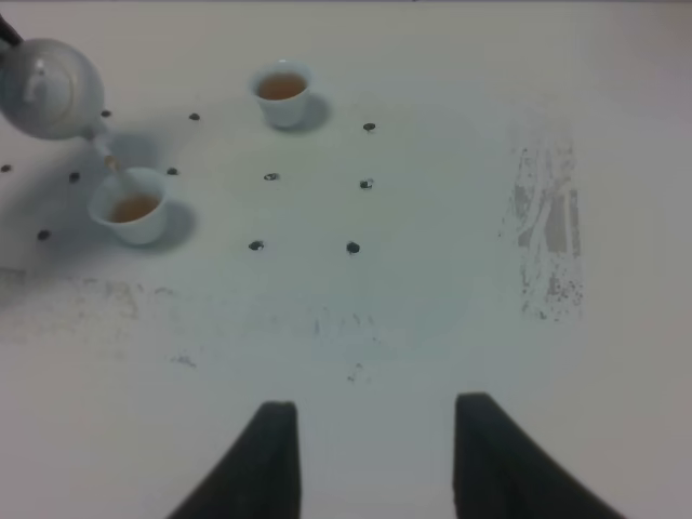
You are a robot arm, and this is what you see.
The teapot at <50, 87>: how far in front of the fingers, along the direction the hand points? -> 0.35 metres
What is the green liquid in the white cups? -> The liquid is brown, not green.
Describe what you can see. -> A pale pot is pouring brown liquid into a white cup on a worn white surface, with another filled white cup nearby and two dark gripper fingers at the bottom edge.
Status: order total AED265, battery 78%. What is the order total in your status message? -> The order total is AED265.
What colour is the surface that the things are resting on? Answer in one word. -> White
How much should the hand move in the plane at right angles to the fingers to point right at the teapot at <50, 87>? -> 0.20 metres to the left; 0.02 metres up
